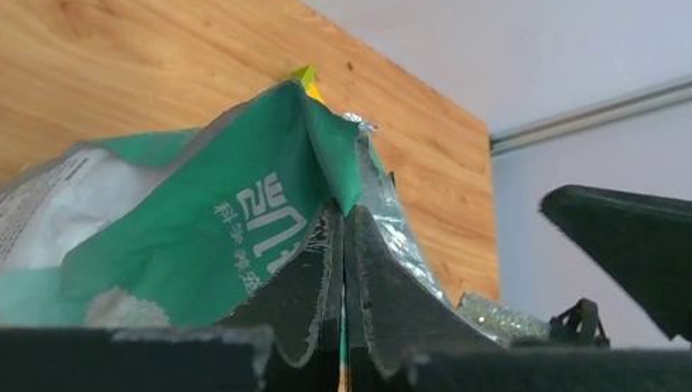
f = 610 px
Prompt: Estimate the distance from the camera to the surface at 134,10. Measure in mm. Just the number.
Response: 526

Prompt: What's the depth to the surface at 245,160 (mm)? Just the number.
Response: 152

Prompt: Who's closer to the camera, the surface at 79,21 or the surface at 550,279?
Response: surface at 79,21

Prompt: Of the surface at 435,68 and the surface at 153,81, which has the smaller depth?
Response: surface at 153,81

Prompt: distance the surface at 79,21 and the surface at 153,81
Measure in mm. Just the number.
Response: 76

Prompt: please estimate depth for the surface at 358,76
Measure in mm. Just the number.
Response: 756

Prompt: Estimate, in the real 3D scene, the distance from the surface at 358,76 to the surface at 550,279. Measure in mm. Just the number.
Response: 428

Prompt: What's the 3D distance the surface at 134,10 to the surface at 245,160 (mm)? Just the number.
Response: 435

